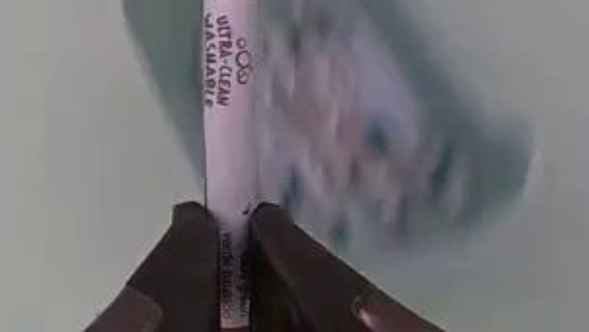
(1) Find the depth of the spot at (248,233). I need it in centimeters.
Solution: 9.7 centimeters
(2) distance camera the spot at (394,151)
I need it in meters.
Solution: 0.257 meters
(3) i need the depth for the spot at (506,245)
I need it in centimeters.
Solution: 25.3 centimeters
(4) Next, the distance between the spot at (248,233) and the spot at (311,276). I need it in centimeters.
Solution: 1.8 centimeters
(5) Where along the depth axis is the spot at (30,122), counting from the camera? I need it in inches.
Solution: 11.2 inches
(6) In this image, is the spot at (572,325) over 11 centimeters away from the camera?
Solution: yep
